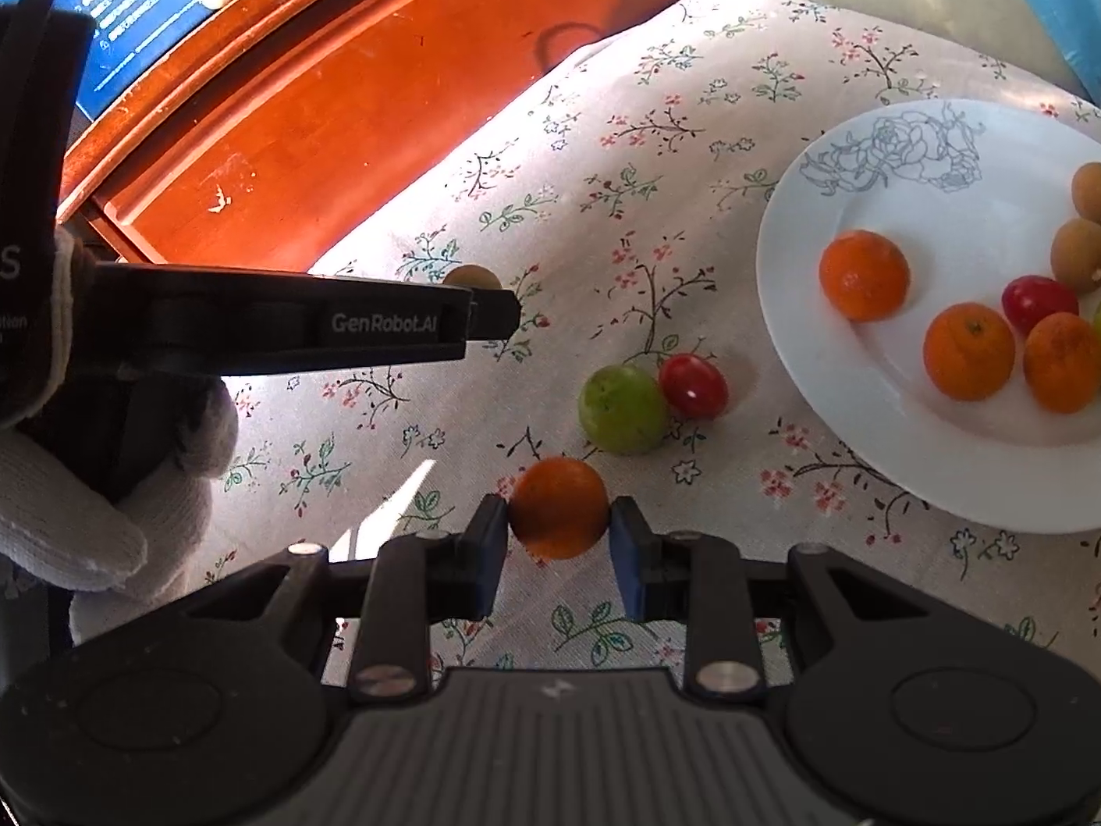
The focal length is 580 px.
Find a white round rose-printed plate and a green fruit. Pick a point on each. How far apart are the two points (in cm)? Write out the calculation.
White round rose-printed plate: at (968, 184), depth ≈ 19.2 cm
Green fruit: at (622, 409), depth ≈ 18.3 cm
Gap across the image ≈ 18.1 cm
Depth gap = 19.2 - 18.3 = 0.9 cm
Straight-line distance = sqrt(gap across the image^2 + depth gap^2) = sqrt(18.1^2 + 0.9^2) = 18.1 cm
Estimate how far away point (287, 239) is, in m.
0.344
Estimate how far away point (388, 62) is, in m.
0.312
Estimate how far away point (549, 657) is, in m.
0.167
